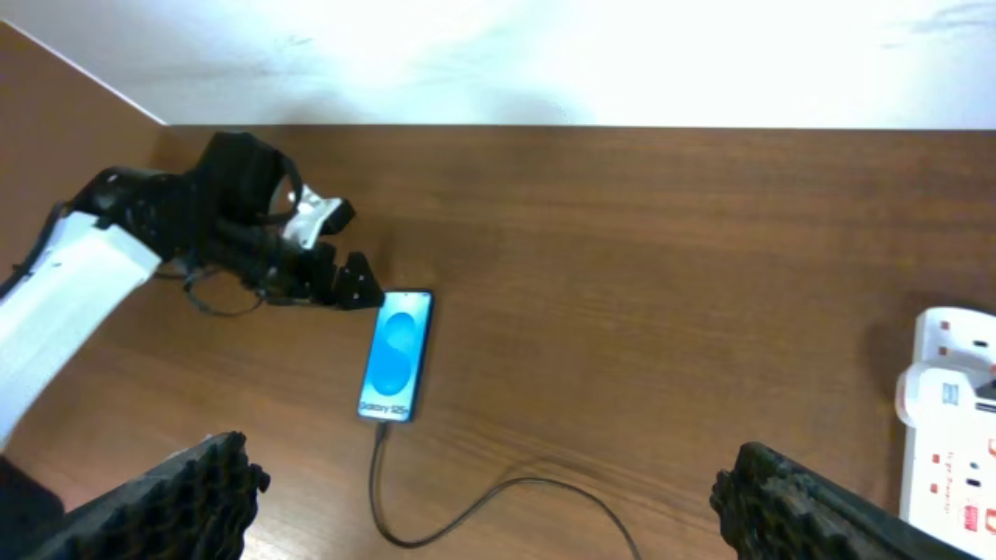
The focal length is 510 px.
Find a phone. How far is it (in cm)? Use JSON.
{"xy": [396, 360], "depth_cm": 60.8}
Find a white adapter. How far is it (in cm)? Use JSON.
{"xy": [945, 389], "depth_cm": 37.2}
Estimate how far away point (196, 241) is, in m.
0.43
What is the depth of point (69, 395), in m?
0.81
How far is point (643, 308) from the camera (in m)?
0.53
